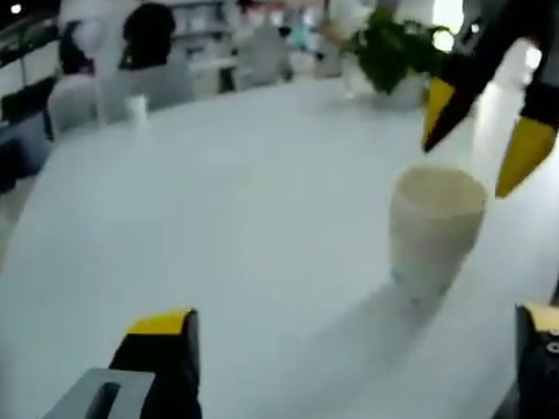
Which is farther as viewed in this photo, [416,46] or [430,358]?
[416,46]

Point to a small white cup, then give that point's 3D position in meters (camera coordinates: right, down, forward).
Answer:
[138, 109], at (-0.482, -0.305, 0.832)

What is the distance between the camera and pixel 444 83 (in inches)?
6.12

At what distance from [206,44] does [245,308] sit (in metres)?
5.239

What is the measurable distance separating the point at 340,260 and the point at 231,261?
117 millimetres

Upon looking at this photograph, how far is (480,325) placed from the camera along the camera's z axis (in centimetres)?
19.4

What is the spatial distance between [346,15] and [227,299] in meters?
1.570

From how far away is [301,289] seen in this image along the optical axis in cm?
27.1

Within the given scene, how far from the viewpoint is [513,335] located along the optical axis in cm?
17.4

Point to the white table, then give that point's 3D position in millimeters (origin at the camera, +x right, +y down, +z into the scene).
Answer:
(227, 222), at (-68, 17, 377)

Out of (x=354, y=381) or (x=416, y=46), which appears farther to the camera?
(x=416, y=46)

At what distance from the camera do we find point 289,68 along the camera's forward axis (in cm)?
229.1

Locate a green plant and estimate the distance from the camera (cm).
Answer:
[396, 44], 62.2 cm

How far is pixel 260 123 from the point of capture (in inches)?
29.04

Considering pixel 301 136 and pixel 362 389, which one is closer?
pixel 362 389

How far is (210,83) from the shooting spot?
2.713m

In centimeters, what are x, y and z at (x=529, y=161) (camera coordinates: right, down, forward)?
(13.0, -2.4, 11.0)

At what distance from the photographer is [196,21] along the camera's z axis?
4.122m

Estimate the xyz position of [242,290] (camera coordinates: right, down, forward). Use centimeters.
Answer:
(-3.8, 7.9, 27.7)

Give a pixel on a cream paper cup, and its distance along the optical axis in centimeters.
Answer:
[435, 230], 16.8 centimeters

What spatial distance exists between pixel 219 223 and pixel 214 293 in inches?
4.59
